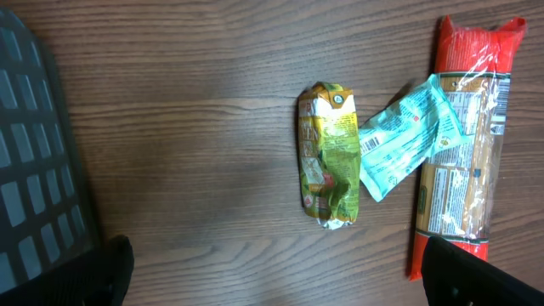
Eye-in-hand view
<question>Is the barcode at (499, 113) less than 200 mm from the gripper's fingertips?</question>
<answer>No.</answer>
<question>need to line the fingers up with the teal packet, which way, left or right?</question>
<answer>right</answer>
<question>Along the approach direction, how far must the gripper still advance to reach the teal packet? In mm, please.</question>
<answer>207</answer>
